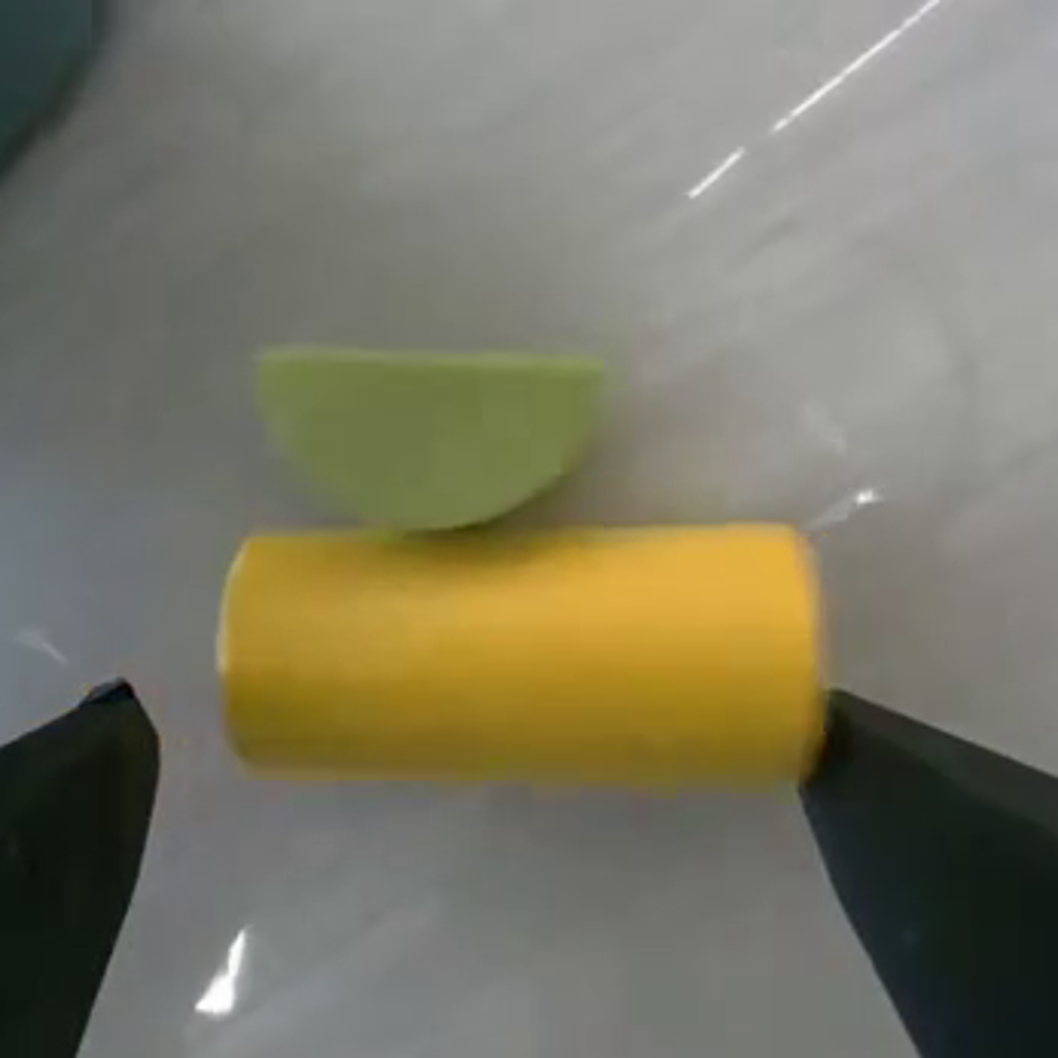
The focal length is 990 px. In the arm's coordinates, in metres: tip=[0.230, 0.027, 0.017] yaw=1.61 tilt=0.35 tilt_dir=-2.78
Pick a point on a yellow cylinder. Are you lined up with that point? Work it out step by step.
Yellow cylinder: pixel (522, 647)
Spot straight below the gripper: (485, 730)
Gap right in the image ≈ 0.004 m
Gap up in the image ≈ 0.009 m
Image right, in the arm's axes = (cos(yaw), sin(yaw)) = (cos(1.61), sin(1.61)) = (-0.039, 0.999)
Image up, in the arm's axes = (-sin(yaw), cos(yaw)) = (-0.999, -0.039)
Move = gap right · image right + gap up · image up = 0.004 · (-0.039, 0.999) + 0.009 · (-0.999, -0.039) = (-0.009, 0.004) m
Target = tip + move = (0.230, 0.027) + (-0.009, 0.004) = (0.221, 0.031) m
Length of the move = √((-0.009)² + 0.004²) = 0.010 m
Lined up (within 0.02 m)? 0.010 < 0.02, so yes
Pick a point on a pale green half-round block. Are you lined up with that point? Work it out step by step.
Pale green half-round block: pixel (425, 434)
Spot straight below the gripper: (485, 730)
Gap right in the image ≈ -0.006 m
Gap up in the image ≈ 0.032 m
Image right, in the arm's axes = (cos(yaw), sin(yaw)) = (cos(1.61), sin(1.61)) = (-0.039, 0.999)
Image up, in the arm's axes = (-sin(yaw), cos(yaw)) = (-0.999, -0.039)
Move = gap right · image right + gap up · image up = -0.006 · (-0.039, 0.999) + 0.032 · (-0.999, -0.039) = (-0.032, -0.007) m
Target = tip + move = (0.230, 0.027) + (-0.032, -0.007) = (0.198, 0.020) m
Length of the move = √((-0.032)² + (-0.007)²) = 0.033 m
Lined up (within 0.02 m)? 0.033 ≥ 0.02, so no
